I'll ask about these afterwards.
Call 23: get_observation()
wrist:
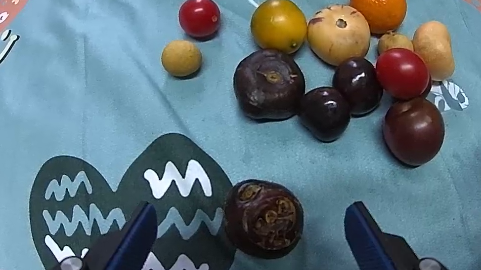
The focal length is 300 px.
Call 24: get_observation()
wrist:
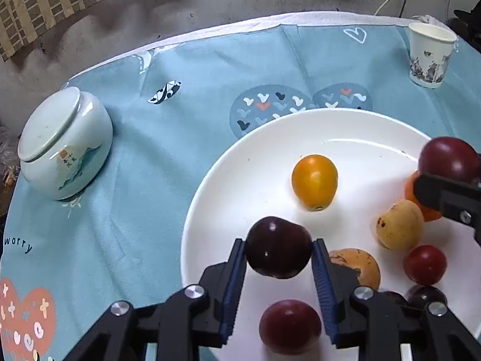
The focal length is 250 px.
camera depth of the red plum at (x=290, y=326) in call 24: 12.7 centimetres
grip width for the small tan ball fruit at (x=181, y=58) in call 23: 2.7 centimetres
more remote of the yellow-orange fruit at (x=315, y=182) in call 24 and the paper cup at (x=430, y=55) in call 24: the paper cup
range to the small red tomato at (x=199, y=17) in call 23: 20.1 centimetres
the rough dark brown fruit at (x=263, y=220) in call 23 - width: 4.0 centimetres
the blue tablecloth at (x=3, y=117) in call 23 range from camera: 18.6 centimetres
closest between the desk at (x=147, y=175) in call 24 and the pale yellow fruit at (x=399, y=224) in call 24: the pale yellow fruit
